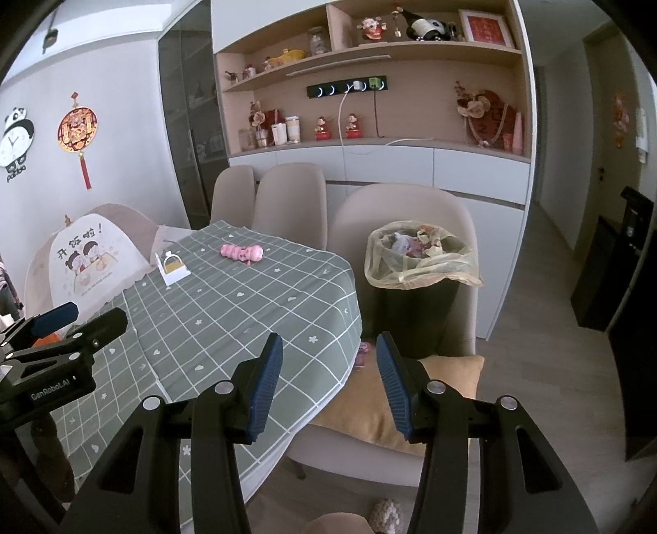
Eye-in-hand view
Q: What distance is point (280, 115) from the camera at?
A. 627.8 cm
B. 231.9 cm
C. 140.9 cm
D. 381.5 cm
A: C. 140.9 cm
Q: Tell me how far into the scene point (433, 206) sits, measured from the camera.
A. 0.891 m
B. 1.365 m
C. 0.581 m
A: C. 0.581 m
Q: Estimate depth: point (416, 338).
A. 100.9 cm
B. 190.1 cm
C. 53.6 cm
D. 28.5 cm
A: C. 53.6 cm
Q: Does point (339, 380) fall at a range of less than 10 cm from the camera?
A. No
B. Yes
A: A. No
